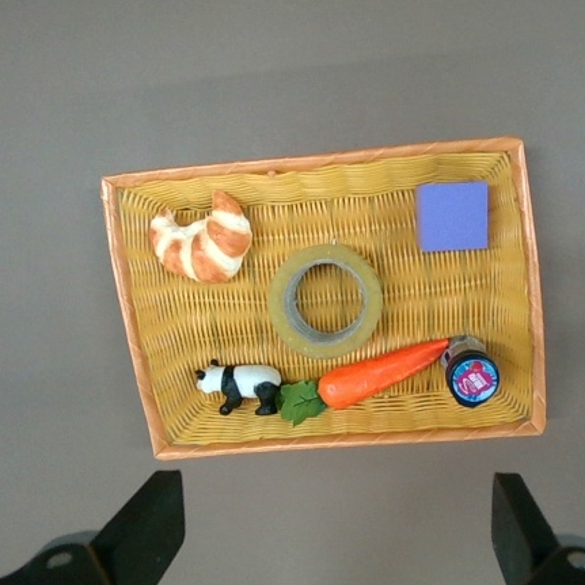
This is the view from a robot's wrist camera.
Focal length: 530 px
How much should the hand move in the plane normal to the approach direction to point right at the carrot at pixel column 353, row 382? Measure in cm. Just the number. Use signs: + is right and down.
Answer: -0.8, 4.7
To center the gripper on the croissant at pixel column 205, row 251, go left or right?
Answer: left
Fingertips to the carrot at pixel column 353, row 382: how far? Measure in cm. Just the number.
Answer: 37.1
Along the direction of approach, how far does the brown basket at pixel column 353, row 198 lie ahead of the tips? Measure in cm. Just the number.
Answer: 39.0
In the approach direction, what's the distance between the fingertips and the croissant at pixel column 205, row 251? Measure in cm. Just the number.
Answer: 34.9
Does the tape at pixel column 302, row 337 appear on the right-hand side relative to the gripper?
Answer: Nope.
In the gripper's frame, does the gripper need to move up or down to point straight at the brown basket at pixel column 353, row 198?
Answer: up
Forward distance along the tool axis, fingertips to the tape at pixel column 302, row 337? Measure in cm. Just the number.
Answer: 35.4
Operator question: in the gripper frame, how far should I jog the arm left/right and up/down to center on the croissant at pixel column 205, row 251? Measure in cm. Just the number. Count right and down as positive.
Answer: -14.9, -8.4
